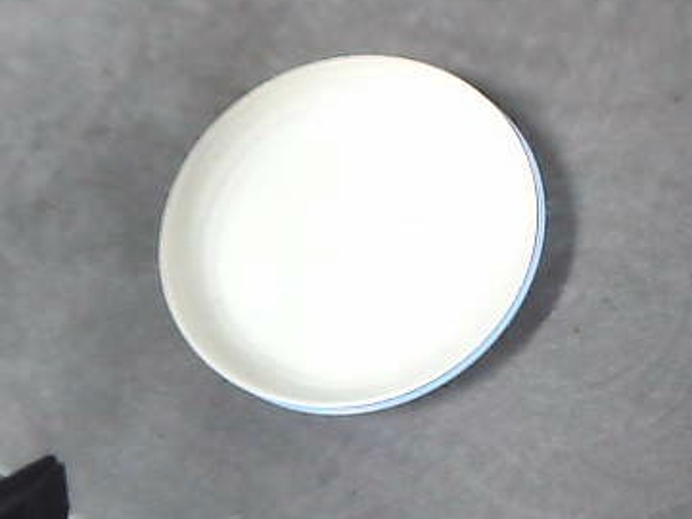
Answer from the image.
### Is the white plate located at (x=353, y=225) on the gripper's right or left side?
Left

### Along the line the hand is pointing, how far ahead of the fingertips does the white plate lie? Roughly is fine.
34 cm

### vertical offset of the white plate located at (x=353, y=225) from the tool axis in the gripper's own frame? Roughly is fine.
Down: 7 cm

